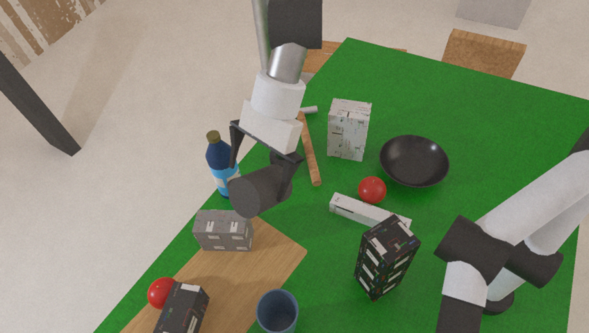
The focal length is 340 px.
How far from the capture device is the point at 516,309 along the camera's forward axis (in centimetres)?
70.6

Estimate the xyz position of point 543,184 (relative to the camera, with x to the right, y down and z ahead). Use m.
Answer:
(0.346, 0.025, 0.478)

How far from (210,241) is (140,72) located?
89.04 inches

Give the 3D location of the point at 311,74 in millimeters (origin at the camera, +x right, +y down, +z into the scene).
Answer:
(95, -514, 1922)

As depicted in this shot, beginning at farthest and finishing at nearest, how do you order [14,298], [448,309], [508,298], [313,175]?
1. [14,298]
2. [313,175]
3. [508,298]
4. [448,309]

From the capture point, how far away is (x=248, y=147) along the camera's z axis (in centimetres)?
208.2

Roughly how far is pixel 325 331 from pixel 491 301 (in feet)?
1.103

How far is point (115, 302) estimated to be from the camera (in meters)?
1.549

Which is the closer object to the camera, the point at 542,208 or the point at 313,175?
the point at 542,208

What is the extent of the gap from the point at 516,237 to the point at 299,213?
50.2 centimetres

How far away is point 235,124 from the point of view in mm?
528

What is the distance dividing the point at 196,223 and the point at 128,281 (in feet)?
3.586

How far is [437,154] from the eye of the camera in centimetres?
93.0

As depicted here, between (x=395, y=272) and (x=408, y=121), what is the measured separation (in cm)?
55.5

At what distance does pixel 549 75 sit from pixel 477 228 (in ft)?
8.112

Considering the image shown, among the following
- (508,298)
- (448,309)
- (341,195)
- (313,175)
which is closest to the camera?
(448,309)

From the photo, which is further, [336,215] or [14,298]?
[14,298]

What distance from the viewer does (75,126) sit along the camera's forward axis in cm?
228.5

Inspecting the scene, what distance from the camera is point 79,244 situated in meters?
1.741

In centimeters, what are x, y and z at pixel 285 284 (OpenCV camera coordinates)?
(-2.1, 26.2, 76.5)

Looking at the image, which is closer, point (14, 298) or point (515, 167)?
point (515, 167)

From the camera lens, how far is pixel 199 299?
69.7 centimetres

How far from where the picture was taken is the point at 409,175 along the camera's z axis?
922 millimetres
